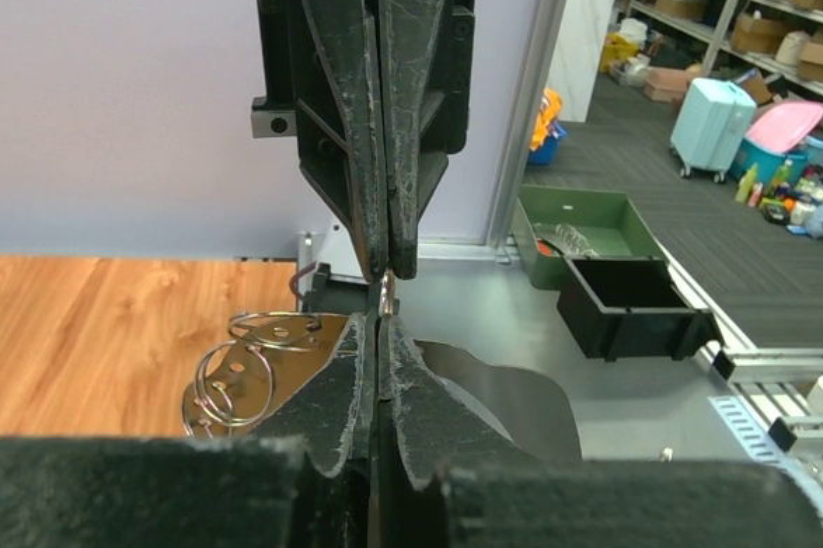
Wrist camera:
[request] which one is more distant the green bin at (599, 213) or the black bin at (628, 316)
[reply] The green bin
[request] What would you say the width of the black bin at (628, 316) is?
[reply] 169 millimetres
